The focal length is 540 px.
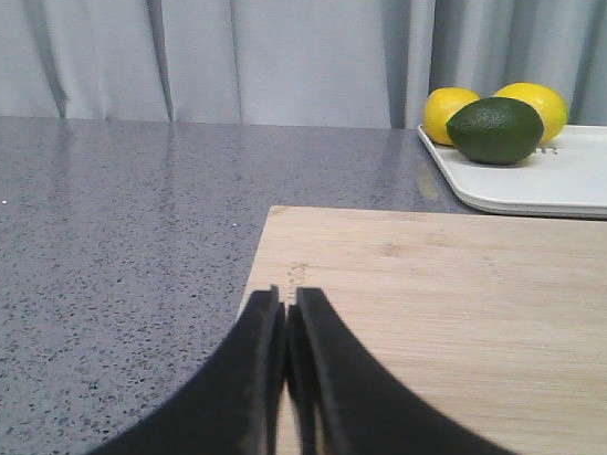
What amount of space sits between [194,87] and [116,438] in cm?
63.2

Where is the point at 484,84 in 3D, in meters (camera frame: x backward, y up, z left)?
(-0.681, 0.180, -0.227)

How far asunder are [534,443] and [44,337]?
22.0 centimetres

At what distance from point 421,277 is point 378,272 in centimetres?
2.3

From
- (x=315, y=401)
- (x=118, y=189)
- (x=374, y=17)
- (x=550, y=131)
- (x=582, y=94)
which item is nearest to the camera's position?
(x=315, y=401)

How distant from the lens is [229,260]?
0.345 meters

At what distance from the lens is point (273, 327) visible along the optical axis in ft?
0.340

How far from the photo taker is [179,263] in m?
0.340

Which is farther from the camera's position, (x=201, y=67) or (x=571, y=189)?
(x=201, y=67)

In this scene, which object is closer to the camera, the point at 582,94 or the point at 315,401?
the point at 315,401

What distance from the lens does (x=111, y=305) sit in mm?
294

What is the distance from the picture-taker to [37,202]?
42.4 centimetres

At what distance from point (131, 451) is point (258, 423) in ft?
0.051

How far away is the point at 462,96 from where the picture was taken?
22.74 inches

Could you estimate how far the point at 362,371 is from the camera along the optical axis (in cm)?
8.4

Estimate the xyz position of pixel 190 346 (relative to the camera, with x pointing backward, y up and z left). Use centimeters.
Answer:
(-26.2, -5.7, 5.4)

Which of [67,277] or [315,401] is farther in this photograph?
[67,277]

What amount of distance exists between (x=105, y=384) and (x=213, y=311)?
7.0 cm

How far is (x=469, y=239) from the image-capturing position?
35.1 cm

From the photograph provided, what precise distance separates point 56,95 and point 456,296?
1.897ft

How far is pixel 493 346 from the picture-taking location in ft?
0.825

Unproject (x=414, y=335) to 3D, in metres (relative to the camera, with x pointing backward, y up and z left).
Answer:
(-0.255, -0.049, -0.051)

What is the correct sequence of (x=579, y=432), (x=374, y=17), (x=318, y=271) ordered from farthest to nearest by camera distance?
1. (x=374, y=17)
2. (x=318, y=271)
3. (x=579, y=432)
